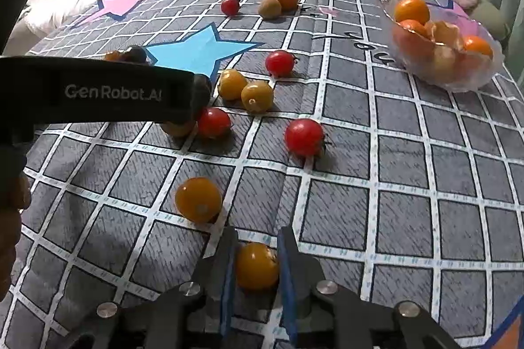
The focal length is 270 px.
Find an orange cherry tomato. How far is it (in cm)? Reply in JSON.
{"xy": [197, 198], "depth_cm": 12.8}
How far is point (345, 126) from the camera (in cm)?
17.0
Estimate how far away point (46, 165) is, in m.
0.172
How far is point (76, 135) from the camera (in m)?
0.188
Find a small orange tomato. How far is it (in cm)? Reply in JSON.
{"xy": [256, 264], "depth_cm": 10.6}
